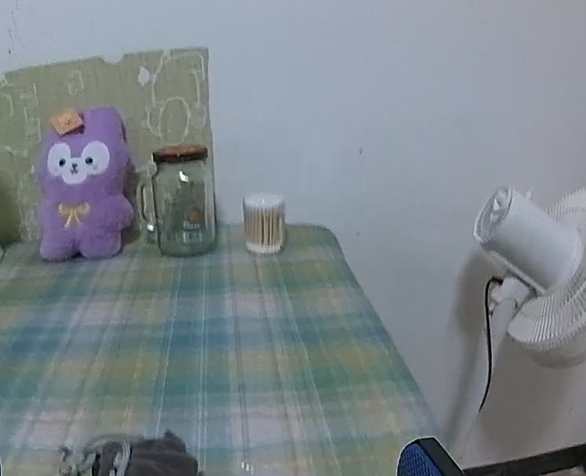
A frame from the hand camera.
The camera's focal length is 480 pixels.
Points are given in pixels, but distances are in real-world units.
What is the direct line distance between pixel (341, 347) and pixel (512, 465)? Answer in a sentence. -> The actual distance between pixel (341, 347) and pixel (512, 465) is close to 96.9 centimeters.
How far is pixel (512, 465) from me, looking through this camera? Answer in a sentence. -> Relative to the camera, pixel (512, 465) sits at a depth of 107.6 centimeters.
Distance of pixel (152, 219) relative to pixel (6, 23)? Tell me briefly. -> Straight-line distance, pixel (6, 23) to pixel (152, 219): 39.7 centimeters.
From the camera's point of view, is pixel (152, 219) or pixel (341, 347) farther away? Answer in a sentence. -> Given pixel (341, 347) and pixel (152, 219), the farther one from the lens is pixel (152, 219).
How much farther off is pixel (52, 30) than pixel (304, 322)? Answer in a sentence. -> How much farther pixel (52, 30) is than pixel (304, 322) from the camera: 14.0 centimeters.
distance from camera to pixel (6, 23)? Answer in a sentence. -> The depth of pixel (6, 23) is 59.4 centimeters.
